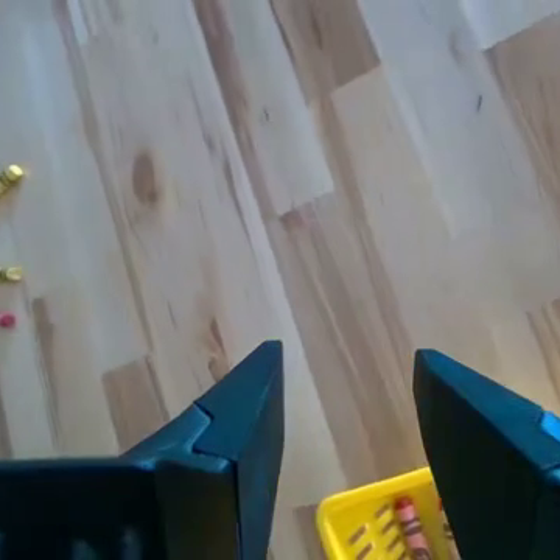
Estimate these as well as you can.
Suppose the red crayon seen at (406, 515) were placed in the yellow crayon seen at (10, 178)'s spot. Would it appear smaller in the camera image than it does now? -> yes
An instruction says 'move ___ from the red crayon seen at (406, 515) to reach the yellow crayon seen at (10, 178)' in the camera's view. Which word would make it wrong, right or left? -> right
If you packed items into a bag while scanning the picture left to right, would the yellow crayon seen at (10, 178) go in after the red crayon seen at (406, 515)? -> no
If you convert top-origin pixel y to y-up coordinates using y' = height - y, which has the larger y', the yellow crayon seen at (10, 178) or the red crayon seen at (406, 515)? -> the yellow crayon
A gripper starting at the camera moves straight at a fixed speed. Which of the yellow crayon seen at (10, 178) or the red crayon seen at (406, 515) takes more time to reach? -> the yellow crayon
